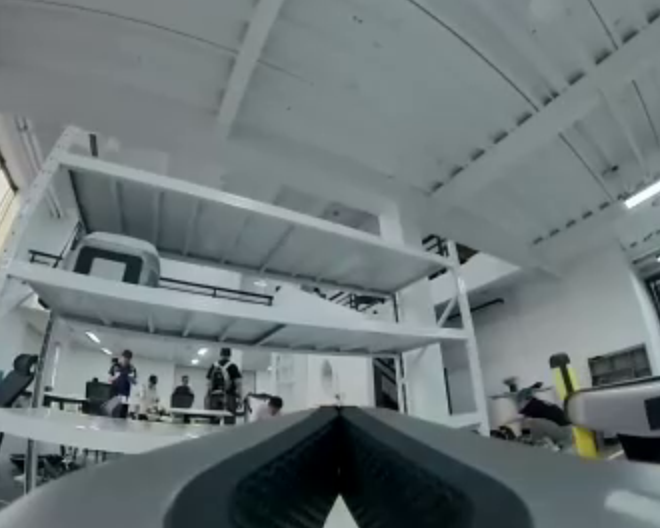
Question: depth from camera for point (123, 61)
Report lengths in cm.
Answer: 139

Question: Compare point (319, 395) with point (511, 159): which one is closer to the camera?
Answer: point (511, 159)

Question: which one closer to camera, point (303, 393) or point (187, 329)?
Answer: point (187, 329)

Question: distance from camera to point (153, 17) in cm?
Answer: 120

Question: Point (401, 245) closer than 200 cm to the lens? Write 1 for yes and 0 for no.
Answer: 1

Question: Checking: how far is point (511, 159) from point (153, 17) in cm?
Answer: 250

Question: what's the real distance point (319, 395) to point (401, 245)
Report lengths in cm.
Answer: 352

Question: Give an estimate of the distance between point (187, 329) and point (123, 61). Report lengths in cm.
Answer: 162

